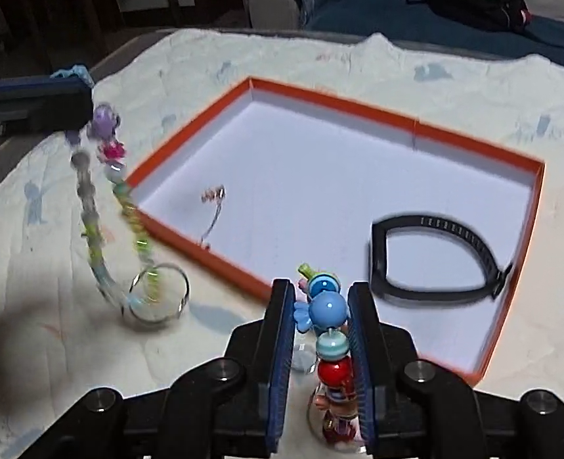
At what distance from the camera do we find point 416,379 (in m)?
0.08

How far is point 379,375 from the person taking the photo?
0.08 m

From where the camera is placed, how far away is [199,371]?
0.08 m

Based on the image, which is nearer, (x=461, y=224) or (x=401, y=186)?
(x=461, y=224)

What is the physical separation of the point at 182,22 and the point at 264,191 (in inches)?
108.08

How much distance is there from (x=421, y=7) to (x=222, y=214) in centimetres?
145.7

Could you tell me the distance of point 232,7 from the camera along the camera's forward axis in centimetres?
237.6

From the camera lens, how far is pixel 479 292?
0.23 meters

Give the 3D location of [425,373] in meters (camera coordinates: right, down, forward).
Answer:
(0.030, 0.031, 0.078)

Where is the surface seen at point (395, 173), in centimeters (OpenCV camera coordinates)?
(9.3, -4.5, 32.0)

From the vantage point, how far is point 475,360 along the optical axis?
0.21 meters

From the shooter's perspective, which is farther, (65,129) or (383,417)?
(65,129)

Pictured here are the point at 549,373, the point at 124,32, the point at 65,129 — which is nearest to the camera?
the point at 65,129

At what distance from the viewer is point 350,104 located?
0.35 metres

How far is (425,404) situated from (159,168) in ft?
1.05

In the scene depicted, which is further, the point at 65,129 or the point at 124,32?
the point at 124,32

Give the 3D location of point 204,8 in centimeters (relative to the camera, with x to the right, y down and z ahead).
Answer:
(-55.4, -146.5, 239.9)

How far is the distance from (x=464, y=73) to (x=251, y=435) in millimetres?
449

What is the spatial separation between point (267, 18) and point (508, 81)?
118.7 centimetres

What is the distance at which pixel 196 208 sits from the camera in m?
0.33

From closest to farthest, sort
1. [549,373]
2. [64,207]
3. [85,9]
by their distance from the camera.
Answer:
[549,373]
[64,207]
[85,9]

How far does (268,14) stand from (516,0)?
3.158 feet

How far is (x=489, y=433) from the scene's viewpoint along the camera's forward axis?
2.49 inches
